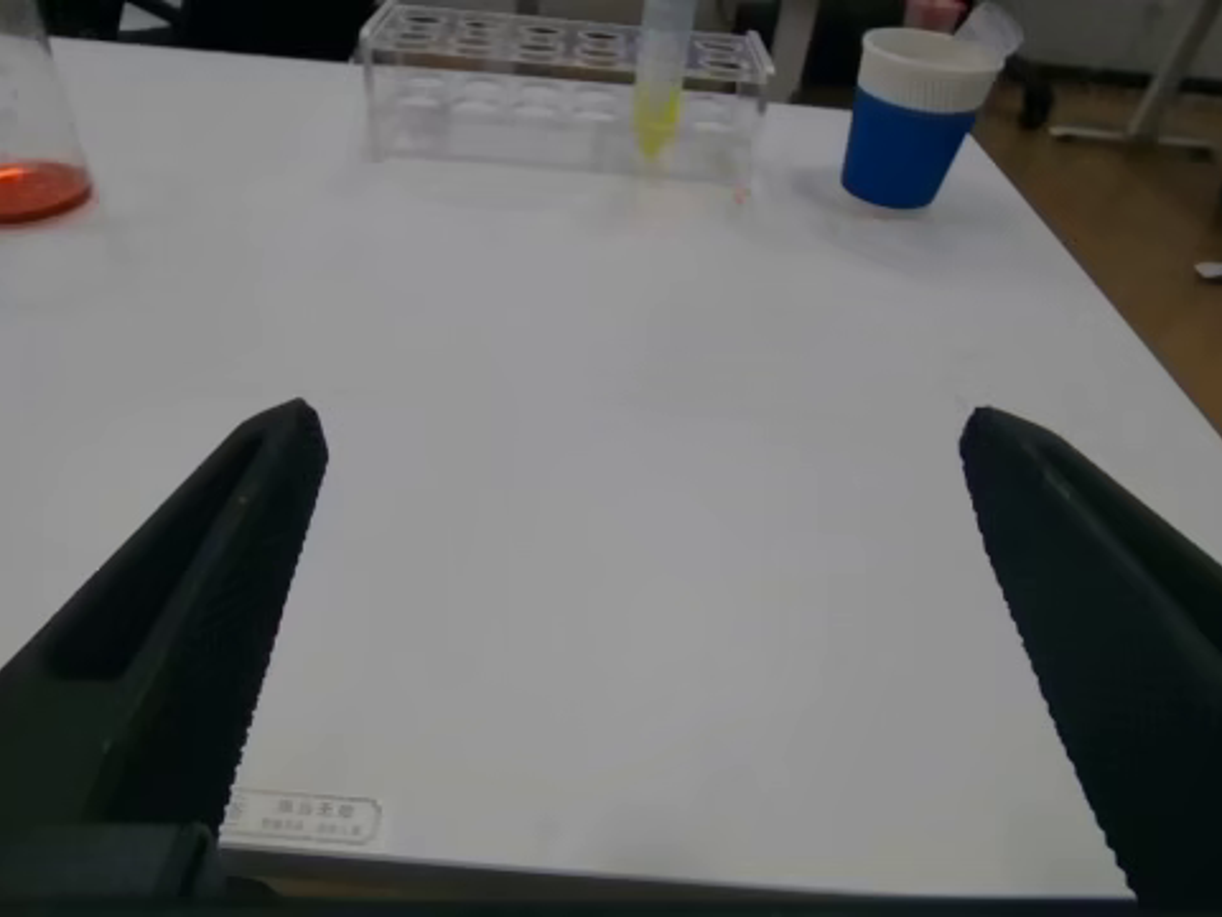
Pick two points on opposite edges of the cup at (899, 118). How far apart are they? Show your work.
Actual size ≈ 6.3 cm
Edge pixels: (855, 111), (968, 129)
Size in the image = √((968 − 855)² + (129 − 111)²) = 114 px
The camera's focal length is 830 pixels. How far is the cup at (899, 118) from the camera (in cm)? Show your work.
Distance from the camera = focal length × actual size ÷ size in the image = 830 × 6.3 ÷ 114 = 45.9 cm
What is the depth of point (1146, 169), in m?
2.560
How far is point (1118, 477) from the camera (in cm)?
33.7
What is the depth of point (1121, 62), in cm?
319.0
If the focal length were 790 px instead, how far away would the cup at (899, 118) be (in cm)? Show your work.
Distance from the camera = focal length × actual size ÷ size in the image = 790 × 6.3 ÷ 114 = 43.7 cm
